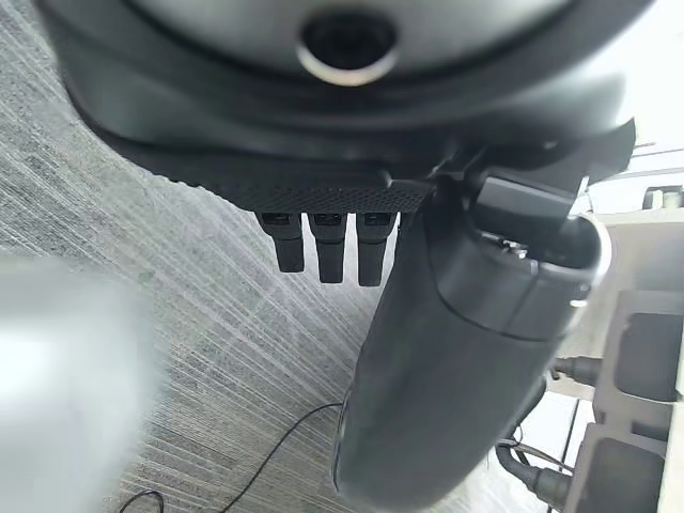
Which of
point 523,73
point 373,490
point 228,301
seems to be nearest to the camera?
point 523,73

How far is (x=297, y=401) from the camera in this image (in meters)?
0.91

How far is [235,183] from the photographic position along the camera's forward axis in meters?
0.07

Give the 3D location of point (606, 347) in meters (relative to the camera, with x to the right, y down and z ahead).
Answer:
(0.542, 0.168, 0.710)

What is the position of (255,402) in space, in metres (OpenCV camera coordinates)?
(-0.254, 0.328, 0.810)

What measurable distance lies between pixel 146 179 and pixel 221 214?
14.9 cm

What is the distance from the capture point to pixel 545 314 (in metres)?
0.05

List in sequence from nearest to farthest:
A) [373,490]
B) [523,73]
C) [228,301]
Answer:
1. [523,73]
2. [373,490]
3. [228,301]

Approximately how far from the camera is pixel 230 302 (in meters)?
0.74

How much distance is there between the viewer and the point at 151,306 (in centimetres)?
62.9

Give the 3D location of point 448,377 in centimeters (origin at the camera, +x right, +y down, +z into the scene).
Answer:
(1.7, 2.1, 6.3)

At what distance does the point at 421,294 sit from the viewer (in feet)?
0.20

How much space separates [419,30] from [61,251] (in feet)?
2.28

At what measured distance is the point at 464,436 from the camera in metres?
0.07

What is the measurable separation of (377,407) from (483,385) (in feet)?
0.08

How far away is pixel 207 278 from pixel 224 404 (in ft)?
0.97

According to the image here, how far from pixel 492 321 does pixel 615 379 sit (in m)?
0.81

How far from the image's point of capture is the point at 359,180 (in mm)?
62

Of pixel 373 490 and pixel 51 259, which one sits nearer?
pixel 373 490

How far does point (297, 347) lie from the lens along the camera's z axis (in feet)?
2.92

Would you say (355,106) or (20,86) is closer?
(355,106)

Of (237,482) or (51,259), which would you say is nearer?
(51,259)

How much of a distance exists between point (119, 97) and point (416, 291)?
0.06m
